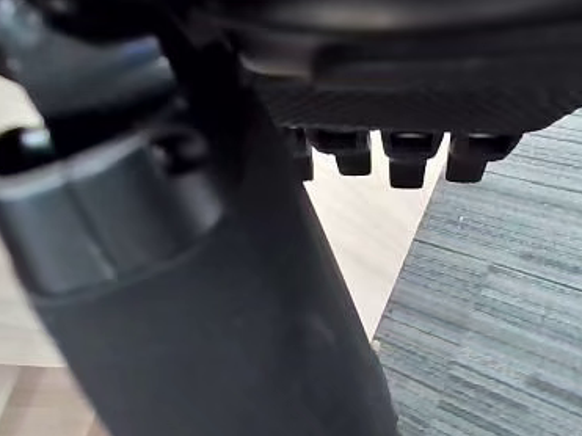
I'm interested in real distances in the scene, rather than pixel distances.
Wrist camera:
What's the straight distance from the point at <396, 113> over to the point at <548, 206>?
598 millimeters
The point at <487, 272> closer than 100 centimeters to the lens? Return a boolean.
true
